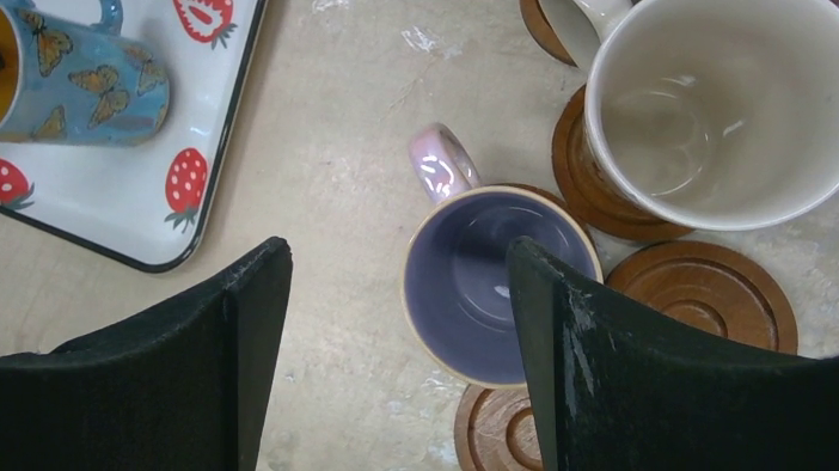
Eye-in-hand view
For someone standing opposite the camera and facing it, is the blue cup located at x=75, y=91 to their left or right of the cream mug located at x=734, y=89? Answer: right
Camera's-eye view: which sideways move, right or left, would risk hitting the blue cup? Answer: left
